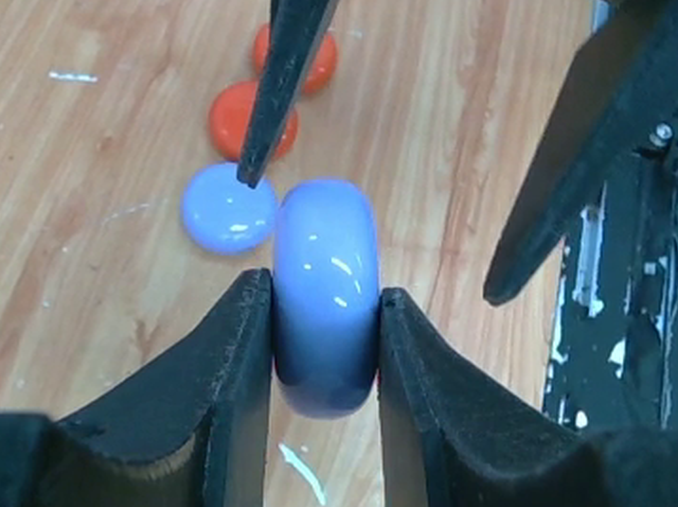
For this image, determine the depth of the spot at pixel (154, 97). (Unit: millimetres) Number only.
414
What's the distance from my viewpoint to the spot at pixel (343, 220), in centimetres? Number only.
14.2
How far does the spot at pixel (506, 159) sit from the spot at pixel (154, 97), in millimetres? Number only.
207
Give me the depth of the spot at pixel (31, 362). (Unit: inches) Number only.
14.0
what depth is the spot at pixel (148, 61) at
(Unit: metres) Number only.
0.421
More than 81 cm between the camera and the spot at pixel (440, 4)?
Nope
